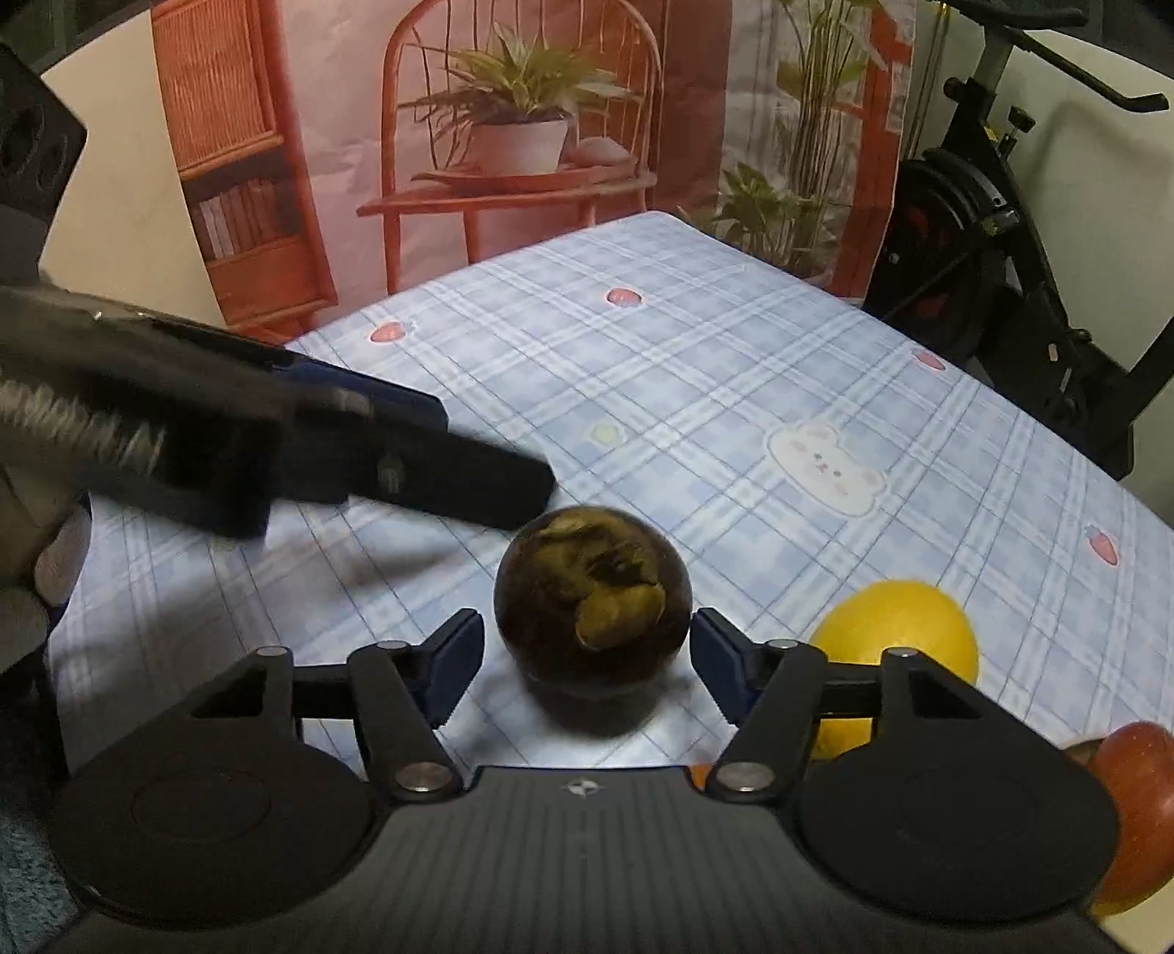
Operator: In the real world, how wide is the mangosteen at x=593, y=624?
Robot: roughly 4.8 centimeters
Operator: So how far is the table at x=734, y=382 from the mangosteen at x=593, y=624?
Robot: Approximately 21.0 centimeters.
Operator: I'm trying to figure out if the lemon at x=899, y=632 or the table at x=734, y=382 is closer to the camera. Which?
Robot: The lemon sits closer.
